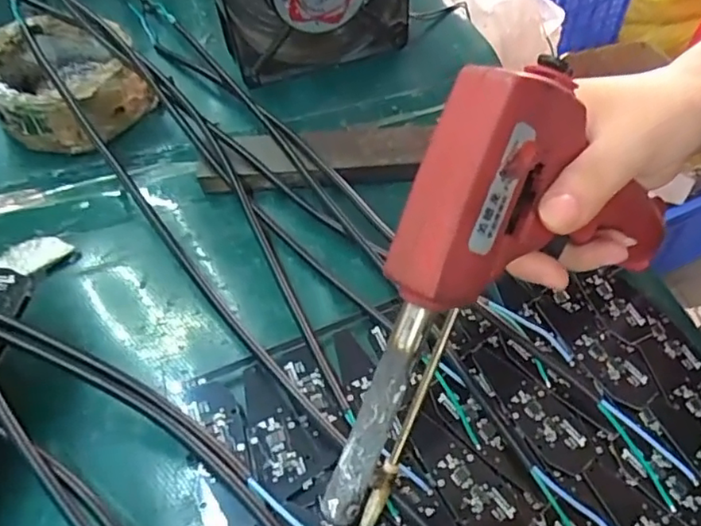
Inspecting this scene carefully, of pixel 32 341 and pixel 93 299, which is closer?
pixel 32 341

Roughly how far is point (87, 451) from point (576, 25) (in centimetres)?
124.1

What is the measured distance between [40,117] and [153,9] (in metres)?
0.14

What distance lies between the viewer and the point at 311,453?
262 mm

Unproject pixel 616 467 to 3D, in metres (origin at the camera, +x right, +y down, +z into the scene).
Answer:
(0.114, 0.087, 0.246)

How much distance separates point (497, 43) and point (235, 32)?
0.40 metres

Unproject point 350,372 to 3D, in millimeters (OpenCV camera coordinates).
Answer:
(2, 50, 283)

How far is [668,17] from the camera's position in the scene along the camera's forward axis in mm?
1299

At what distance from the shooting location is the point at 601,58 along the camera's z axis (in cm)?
112.3

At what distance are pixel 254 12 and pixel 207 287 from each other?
0.19 m

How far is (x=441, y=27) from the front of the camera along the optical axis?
1.459 ft

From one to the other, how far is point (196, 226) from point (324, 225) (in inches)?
2.72

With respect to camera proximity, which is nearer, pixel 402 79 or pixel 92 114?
pixel 92 114

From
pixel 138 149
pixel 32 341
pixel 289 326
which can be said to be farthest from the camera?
pixel 138 149

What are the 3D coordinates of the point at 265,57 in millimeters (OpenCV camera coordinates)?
(-53, -134, 397)

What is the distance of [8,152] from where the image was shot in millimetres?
379

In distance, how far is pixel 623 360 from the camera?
0.881ft

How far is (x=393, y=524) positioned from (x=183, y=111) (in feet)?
0.81

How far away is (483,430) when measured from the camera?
0.26 m

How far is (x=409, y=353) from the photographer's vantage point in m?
0.21

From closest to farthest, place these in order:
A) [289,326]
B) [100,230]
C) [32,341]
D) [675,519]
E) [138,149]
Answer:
1. [675,519]
2. [32,341]
3. [289,326]
4. [100,230]
5. [138,149]

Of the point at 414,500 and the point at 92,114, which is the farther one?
the point at 92,114

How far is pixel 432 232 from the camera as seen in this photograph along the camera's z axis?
194 millimetres
